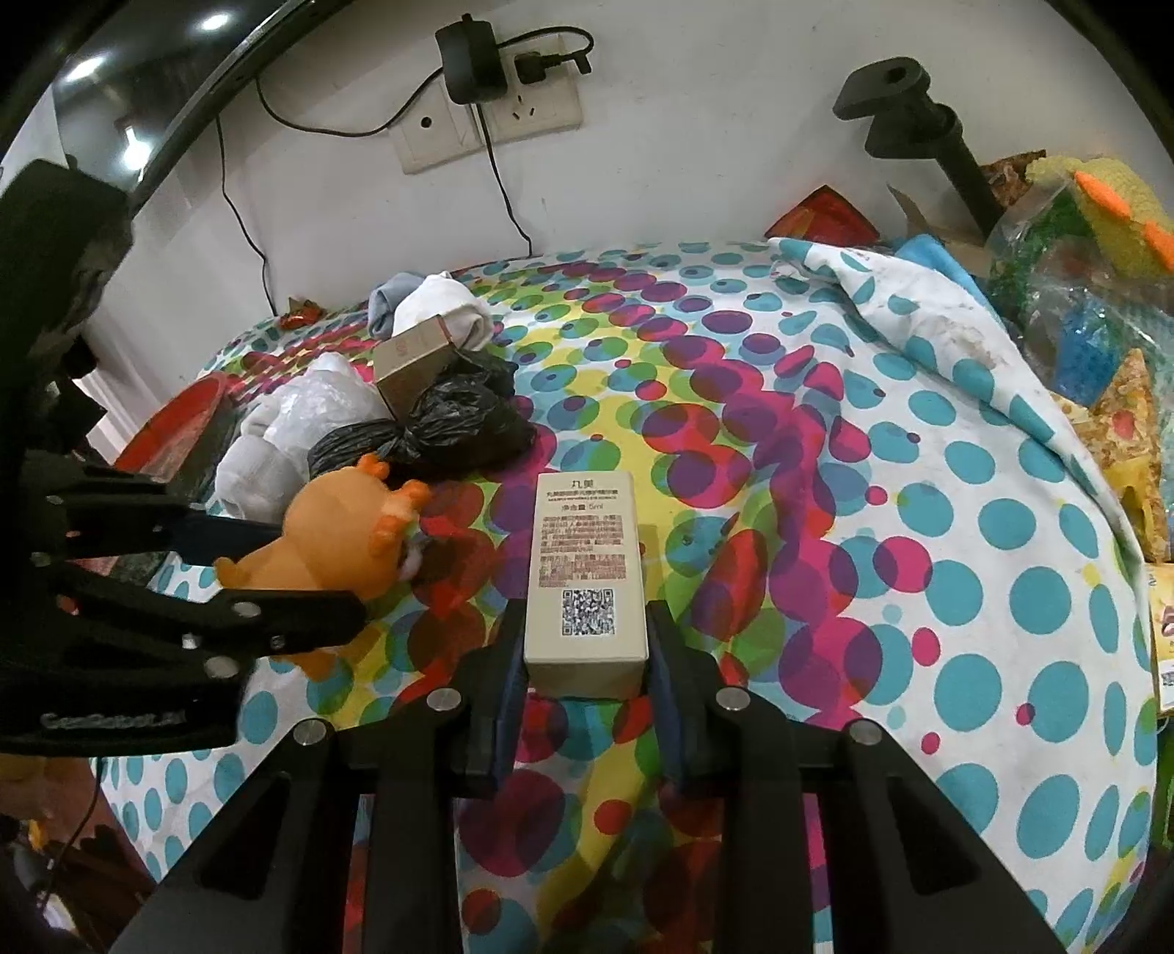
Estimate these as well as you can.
A puck slides from the orange toy animal horizontally toward the right border of the image. Will it go over the image's central vertical line?
Answer:
Yes
To move the orange toy animal farther from the frame's centre, would a right or left pan of the camera help?
Answer:
Right
